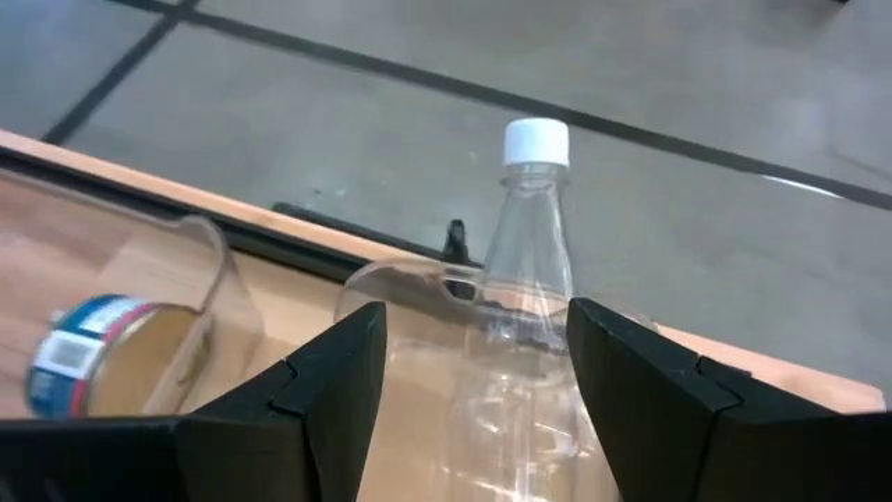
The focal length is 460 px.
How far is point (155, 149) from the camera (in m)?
1.417
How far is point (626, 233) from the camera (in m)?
1.398
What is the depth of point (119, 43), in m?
1.630
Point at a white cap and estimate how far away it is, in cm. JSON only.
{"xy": [537, 137], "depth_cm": 20.4}
